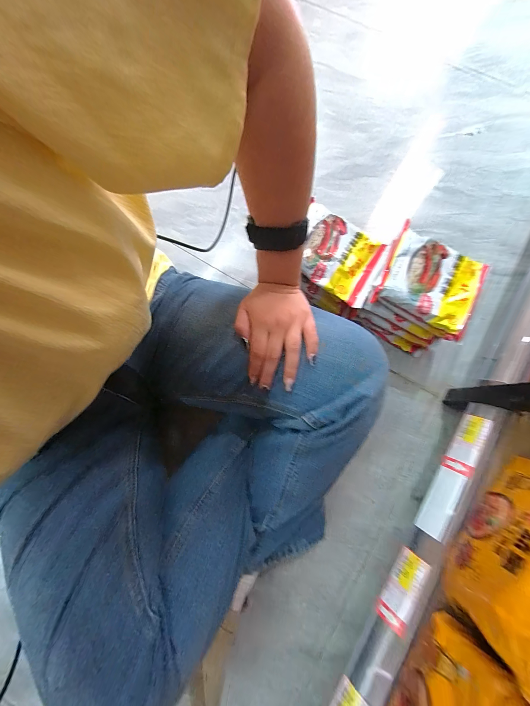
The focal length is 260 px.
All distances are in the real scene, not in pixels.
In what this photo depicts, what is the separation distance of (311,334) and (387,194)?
1.641ft

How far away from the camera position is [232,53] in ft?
0.541

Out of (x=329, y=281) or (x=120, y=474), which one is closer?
(x=120, y=474)

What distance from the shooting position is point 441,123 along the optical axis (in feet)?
2.127

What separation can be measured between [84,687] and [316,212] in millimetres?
645

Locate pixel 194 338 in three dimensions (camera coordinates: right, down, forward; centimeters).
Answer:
(-9.3, -1.9, 34.6)

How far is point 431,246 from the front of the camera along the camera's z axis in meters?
0.411

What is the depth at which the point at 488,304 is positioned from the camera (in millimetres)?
555

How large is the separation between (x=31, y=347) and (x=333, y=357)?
26.6cm

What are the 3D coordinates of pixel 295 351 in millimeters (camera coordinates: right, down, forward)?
(36, -2, 299)

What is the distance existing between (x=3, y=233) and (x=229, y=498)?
34.8 cm

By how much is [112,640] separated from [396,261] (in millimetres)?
563

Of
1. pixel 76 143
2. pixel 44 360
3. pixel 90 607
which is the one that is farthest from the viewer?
pixel 90 607

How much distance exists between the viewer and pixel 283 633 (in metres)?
0.433

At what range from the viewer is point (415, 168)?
606 mm

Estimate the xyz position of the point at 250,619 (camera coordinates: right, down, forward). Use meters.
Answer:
(-0.024, 0.455, 0.440)

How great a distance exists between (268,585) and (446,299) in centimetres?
56.3

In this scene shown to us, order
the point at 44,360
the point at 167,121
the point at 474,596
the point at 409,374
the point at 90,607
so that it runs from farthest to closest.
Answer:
the point at 409,374 → the point at 474,596 → the point at 90,607 → the point at 44,360 → the point at 167,121

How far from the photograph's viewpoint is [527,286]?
21.85 inches

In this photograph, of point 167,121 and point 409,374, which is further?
point 409,374

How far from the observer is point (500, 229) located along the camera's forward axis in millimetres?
591

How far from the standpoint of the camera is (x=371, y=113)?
2.111ft

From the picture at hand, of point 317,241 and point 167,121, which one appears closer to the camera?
point 167,121
